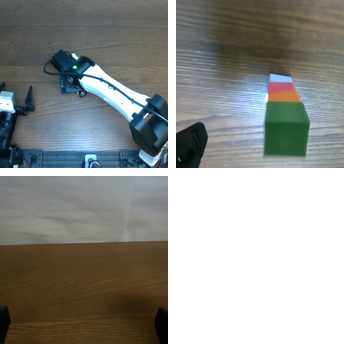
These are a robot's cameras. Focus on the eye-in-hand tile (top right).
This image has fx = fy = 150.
How much more must the gripper move forward for its fingers to be level with the red cube near (280, 87)? [inches]
2.1 inches

Are the gripper fingertips closer than 6 inches to the pale cube near (280, 78)? Write 1 for yes and 0 for no.
1

how far do the fingers have to go forward to get to the orange cube near (284, 97)
[inches]
1.1 inches

Work out how much the end effector should move sideways and vertically to point at the orange cube near (284, 97). [inches]
right 0.1 inches; up 0.4 inches

